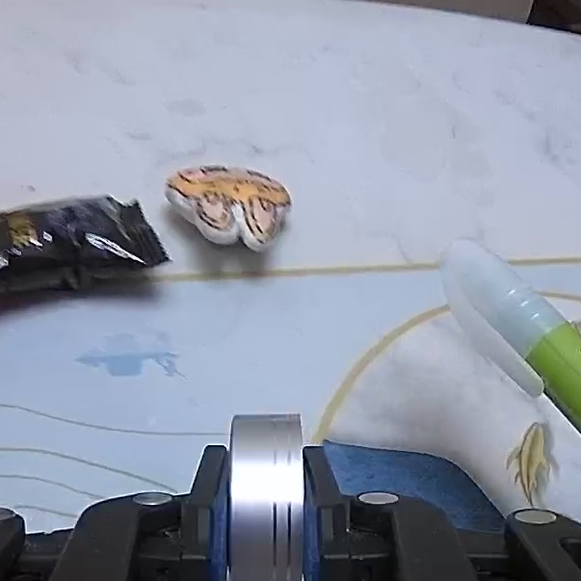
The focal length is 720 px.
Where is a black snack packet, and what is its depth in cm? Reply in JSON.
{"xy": [58, 250], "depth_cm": 26.0}
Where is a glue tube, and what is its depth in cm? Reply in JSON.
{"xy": [543, 344], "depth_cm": 18.8}
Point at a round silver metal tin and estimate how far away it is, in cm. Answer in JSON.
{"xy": [264, 506], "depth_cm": 12.0}
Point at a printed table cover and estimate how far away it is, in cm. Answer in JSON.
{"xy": [366, 112], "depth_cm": 41.3}
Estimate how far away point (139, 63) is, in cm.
41.9
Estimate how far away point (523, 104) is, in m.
0.46
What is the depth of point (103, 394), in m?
0.25
